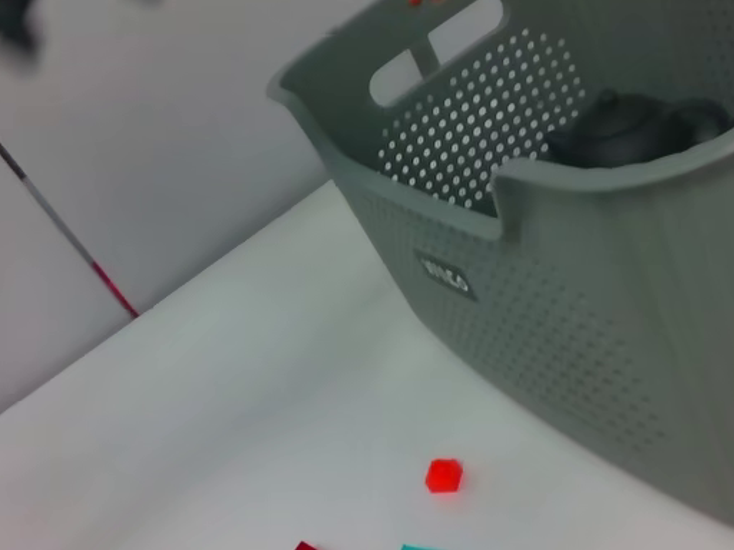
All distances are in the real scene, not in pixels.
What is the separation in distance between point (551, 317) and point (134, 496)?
374 mm

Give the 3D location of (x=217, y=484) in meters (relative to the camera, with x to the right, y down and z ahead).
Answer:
(-0.100, 0.140, 0.576)

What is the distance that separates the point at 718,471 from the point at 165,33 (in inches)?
24.83

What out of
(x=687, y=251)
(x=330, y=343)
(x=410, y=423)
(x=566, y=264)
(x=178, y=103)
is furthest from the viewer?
(x=178, y=103)

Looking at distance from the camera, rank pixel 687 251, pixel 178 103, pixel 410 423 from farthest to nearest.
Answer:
pixel 178 103, pixel 410 423, pixel 687 251

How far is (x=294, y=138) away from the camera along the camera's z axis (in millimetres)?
886

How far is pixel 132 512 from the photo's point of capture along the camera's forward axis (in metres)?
0.597

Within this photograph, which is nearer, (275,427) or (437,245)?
(437,245)

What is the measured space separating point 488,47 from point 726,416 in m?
0.355

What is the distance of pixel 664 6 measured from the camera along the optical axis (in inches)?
22.16

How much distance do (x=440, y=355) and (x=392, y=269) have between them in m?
0.065

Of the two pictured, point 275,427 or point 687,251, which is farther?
point 275,427

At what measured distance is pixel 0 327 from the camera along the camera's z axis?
0.815 meters

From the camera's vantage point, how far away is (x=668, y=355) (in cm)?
30.8

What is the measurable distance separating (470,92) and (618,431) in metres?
0.297

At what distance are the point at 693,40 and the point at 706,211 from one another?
0.342 m

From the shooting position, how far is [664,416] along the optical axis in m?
0.342

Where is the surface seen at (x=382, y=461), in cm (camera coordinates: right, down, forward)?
(0.9, 11.1, 51.4)

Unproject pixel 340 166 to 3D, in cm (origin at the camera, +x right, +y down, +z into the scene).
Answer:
(-1.4, -5.8, 46.8)

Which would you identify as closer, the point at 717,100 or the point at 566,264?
the point at 566,264

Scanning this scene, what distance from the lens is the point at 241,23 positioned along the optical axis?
0.824 metres

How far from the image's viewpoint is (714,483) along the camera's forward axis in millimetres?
352

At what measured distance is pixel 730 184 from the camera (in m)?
0.257
